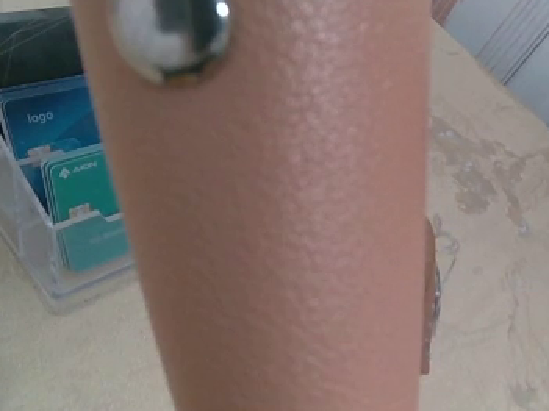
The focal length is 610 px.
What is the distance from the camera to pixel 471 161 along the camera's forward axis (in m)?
0.516

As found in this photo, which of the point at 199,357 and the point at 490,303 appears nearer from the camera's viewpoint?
the point at 199,357

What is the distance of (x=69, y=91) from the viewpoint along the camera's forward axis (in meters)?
0.298

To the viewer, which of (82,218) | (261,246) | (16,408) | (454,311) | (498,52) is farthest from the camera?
(498,52)

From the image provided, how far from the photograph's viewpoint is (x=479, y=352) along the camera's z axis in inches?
14.93

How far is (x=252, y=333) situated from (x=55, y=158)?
0.859ft

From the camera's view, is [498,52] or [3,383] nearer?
[3,383]

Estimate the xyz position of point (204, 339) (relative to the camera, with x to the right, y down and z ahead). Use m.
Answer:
(-0.004, 0.009, 0.039)

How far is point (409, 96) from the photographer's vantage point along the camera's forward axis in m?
0.039

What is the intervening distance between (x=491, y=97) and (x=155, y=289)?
621mm

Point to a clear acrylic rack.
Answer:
[13,219]

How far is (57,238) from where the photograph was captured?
27.9 centimetres

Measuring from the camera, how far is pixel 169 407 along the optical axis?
0.282m

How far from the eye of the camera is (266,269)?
1.45 inches

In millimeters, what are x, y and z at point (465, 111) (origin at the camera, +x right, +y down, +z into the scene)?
(179, -88, 565)

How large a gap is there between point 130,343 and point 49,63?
14.0 cm

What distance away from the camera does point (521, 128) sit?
0.589m

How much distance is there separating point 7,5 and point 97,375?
25.9cm
